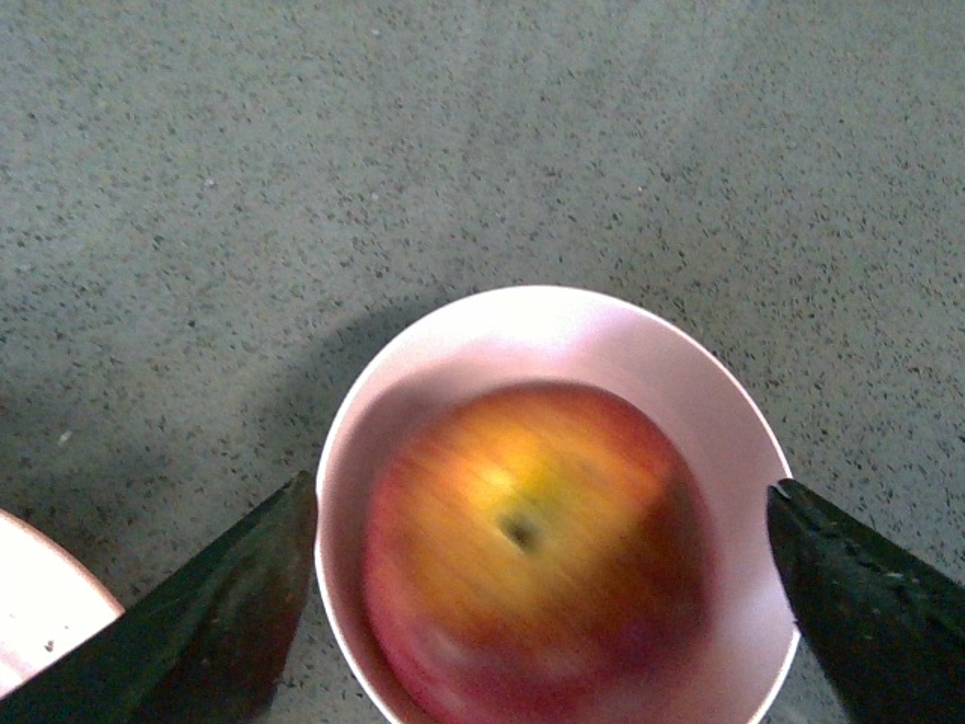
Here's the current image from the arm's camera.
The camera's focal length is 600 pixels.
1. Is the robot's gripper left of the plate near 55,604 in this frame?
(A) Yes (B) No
B
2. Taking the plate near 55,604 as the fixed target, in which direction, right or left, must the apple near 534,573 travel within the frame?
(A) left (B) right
A
